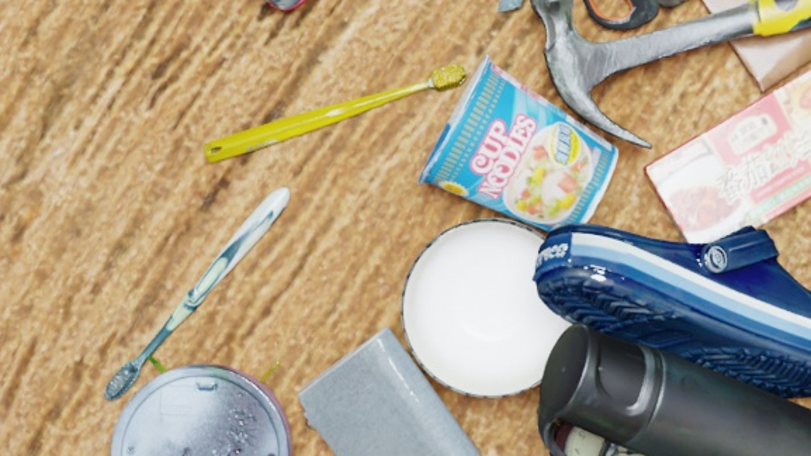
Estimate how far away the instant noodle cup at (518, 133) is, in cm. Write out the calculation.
Opposite edges: (448, 119), (601, 200)
Physical span across the view: about 11.5 cm
Span in the image = sqrt((601 - 448)^2 + (200 - 119)^2) = 173 px
Focal length: about 1290 px
Depth = focal length * physical span / span in the image = 1290 * 11.5 / 173 = 85.8 cm
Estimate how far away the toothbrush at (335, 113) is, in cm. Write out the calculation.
Opposite edges: (203, 155), (466, 71)
Physical span across the view: about 19.1 cm
Span in the image = sqrt((466 - 203)^2 + (155 - 71)^2) = 276 px
Depth = focal length * physical span / span in the image = 1290 * 19.1 / 276 = 89.3 cm
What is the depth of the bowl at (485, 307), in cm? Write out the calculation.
Opposite edges: (485, 218), (485, 397)
Physical span across the view: about 12.0 cm
Span in the image = 397 - 218 = 179 px
Depth = focal length * physical span / span in the image = 1290 * 12.0 / 179 = 86.5 cm
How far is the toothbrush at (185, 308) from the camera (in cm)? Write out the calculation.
Opposite edges: (287, 188), (107, 399)
Physical span across the view: about 19.1 cm
Span in the image = sqrt((287 - 107)^2 + (399 - 188)^2) = 277 px
Depth = focal length * physical span / span in the image = 1290 * 19.1 / 277 = 88.9 cm
